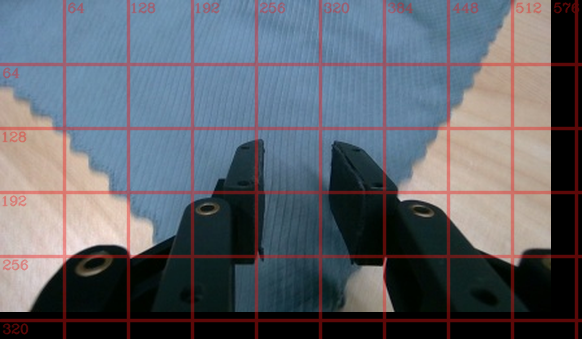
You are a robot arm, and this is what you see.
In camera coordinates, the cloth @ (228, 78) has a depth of 0.136m.
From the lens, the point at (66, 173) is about 0.112m away.
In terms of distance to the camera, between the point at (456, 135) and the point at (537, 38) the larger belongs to the point at (537, 38).
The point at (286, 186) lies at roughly 0.113m from the camera.
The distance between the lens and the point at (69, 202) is 0.107m.
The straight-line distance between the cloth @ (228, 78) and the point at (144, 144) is 0.049m.
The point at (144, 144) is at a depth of 0.119m.
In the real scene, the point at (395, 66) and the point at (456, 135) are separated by 0.045m, point to point.
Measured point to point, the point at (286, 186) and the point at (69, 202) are 0.084m apart.
